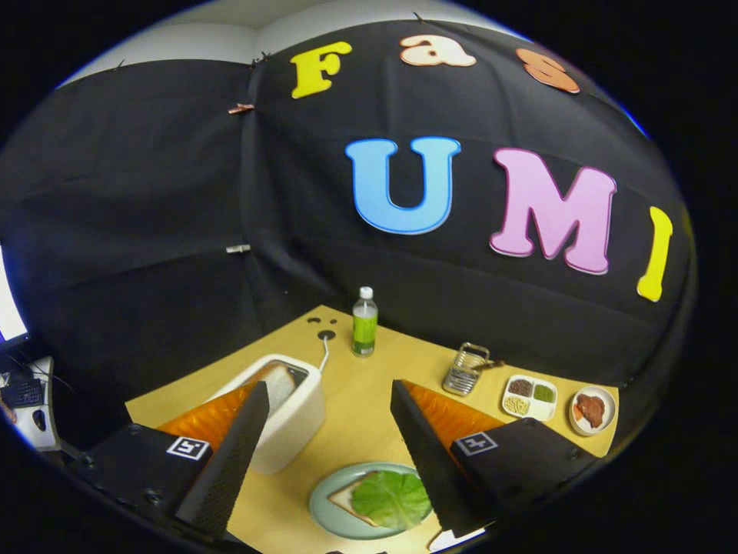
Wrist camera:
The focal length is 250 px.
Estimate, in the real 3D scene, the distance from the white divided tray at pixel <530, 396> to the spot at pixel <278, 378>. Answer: The direct distance between the white divided tray at pixel <530, 396> and the spot at pixel <278, 378> works out to 55.5 centimeters.
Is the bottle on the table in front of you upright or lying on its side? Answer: Standing upright
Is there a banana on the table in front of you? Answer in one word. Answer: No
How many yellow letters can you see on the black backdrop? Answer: Two yellow letters
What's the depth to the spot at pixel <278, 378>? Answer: Measured from the camera, the spot at pixel <278, 378> is 34.3 centimeters away.
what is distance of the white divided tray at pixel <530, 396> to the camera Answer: The white divided tray at pixel <530, 396> appears at a camera distance of 43.9 centimeters.
